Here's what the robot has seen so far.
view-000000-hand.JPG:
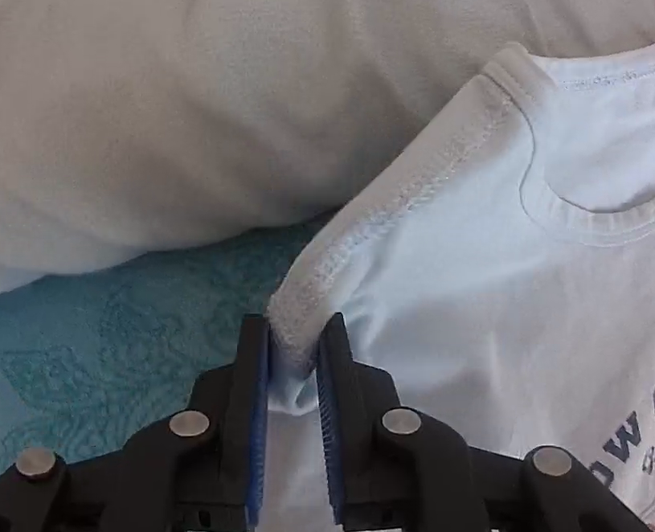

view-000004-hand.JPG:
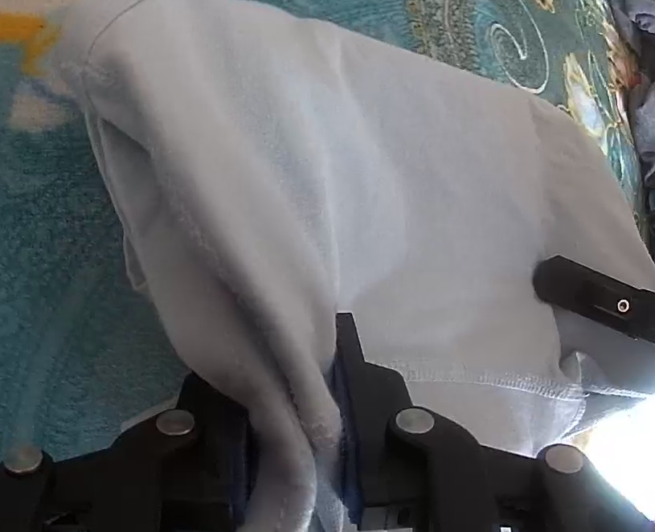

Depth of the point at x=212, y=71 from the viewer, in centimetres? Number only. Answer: 9.9
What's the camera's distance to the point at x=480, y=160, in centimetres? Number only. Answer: 17.2
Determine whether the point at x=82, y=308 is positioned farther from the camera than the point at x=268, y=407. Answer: yes
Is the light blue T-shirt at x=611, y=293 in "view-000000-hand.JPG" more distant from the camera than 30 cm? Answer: no
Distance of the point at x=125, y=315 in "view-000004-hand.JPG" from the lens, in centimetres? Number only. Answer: 13.9
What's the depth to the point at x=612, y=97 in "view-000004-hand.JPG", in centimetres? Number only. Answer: 38.2
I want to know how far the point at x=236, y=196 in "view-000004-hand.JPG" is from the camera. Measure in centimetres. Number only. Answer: 9.6
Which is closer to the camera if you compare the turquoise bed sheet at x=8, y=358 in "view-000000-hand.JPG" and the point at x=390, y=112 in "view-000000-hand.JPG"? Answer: point at x=390, y=112 in "view-000000-hand.JPG"
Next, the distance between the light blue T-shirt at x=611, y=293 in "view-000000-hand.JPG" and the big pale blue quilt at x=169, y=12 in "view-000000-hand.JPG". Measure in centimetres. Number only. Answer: 17.1
